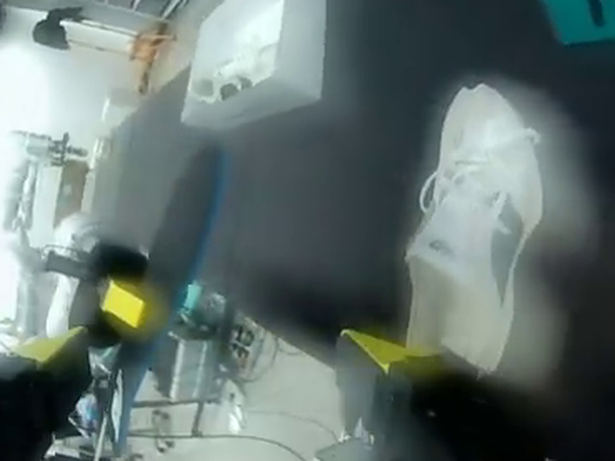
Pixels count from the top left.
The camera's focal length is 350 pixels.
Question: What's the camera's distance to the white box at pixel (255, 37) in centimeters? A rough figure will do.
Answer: Roughly 60 cm.

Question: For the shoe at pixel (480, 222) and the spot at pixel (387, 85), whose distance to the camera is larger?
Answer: The spot at pixel (387, 85).

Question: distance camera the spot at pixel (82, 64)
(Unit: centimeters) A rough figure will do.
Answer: Roughly 368 cm.

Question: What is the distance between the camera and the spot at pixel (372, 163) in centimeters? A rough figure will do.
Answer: Roughly 47 cm.

